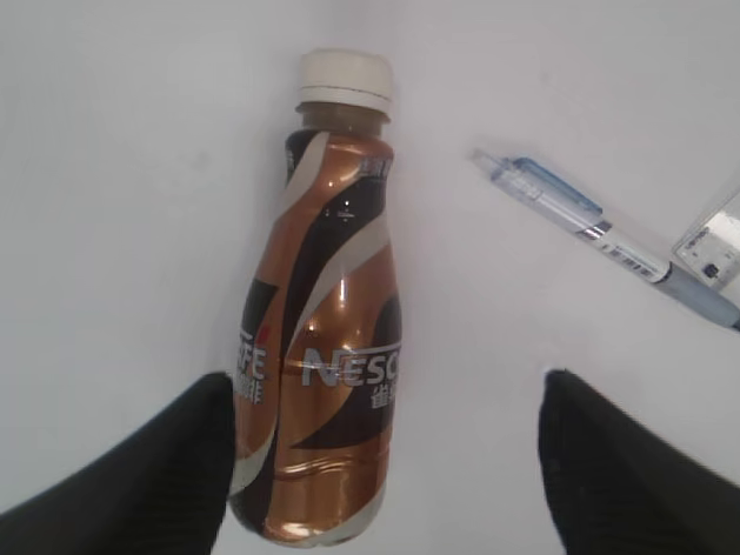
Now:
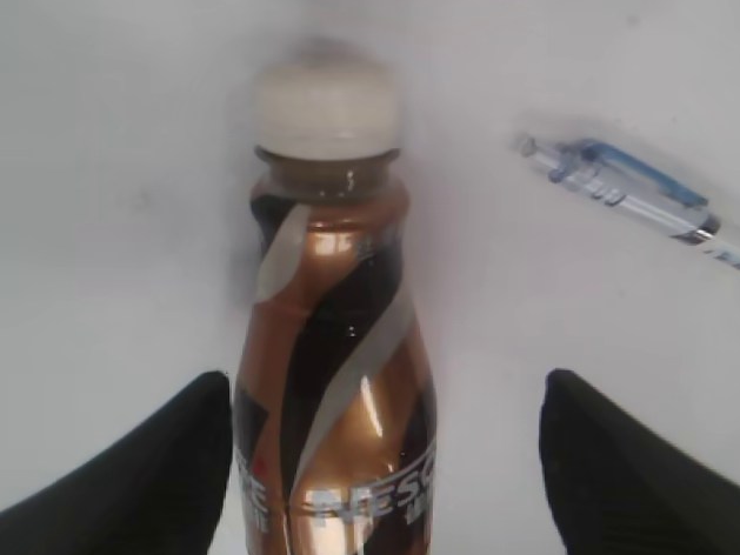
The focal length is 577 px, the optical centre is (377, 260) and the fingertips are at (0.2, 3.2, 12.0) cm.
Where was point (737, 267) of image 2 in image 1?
[626, 263]
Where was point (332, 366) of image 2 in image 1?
[329, 251]
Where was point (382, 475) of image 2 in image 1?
[358, 347]
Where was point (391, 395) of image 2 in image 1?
[368, 285]
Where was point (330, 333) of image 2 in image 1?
[331, 226]
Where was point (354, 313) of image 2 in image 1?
[349, 216]
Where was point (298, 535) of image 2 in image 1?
[286, 394]
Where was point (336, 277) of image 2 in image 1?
[341, 185]
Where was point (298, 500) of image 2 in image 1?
[291, 357]
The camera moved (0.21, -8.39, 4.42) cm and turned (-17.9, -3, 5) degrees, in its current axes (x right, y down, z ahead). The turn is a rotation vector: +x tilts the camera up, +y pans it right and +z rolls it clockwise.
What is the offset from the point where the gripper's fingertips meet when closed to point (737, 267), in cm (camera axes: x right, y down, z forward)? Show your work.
Same point in image 1: (626, 263)
Lens distortion: small
Corrected for the turn = (626, 263) rotated by (17.9, 3, -5) degrees = (669, 49)
Parallax in y = 49 - 267 = -218 px
Pixels from centre = 49 - 260 = -211 px
Depth = (focal length * move down - pixels from centre * move ahead) / parallax = (577 * (-8.39) - (-211) * 4.42) / (-218) = (-4841.03 - (-932.62)) / (-218) = -3908.41 / (-218) = 17.9 cm
Right of the camera ≈ 11.0 cm
Down from the camera ≈ 0.2 cm
From the fingertips = (right, down, depth) - fingertips = (11.0, 0.2, 17.9) - (0.2, 3.2, 12.0) = (10.8, -3.0, 5.9) cm
Between the fingers? no
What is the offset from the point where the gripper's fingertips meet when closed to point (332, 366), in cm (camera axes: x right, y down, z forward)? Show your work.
Same point in image 1: (329, 251)
Lens distortion: small
Corrected for the turn = (329, 251) rotated by (17.9, 3, -5) degrees = (349, 67)
Parallax in y = 67 - 366 = -299 px
Pixels from centre = 67 - 260 = -193 px
Depth = (focal length * move down - pixels from centre * move ahead) / parallax = (577 * (-8.39) - (-193) * 4.42) / (-299) = (-4841.03 - (-853.06)) / (-299) = -3987.97 / (-299) = 13.3 cm
Right of the camera = (x - centre x) * depth / focal length = (332 - 377) * 13.3 / 577 = -1.0 cm
Down from the camera = (y - centre y) * depth / focal length = (366 - 260) * 13.3 / 577 = 2.4 cm
From the fingertips = (right, down, depth) - fingertips = (-1.0, 2.4, 13.3) - (0.2, 3.2, 12.0) = (-1.2, -0.8, 1.3) cm
Between the fingers? maybe
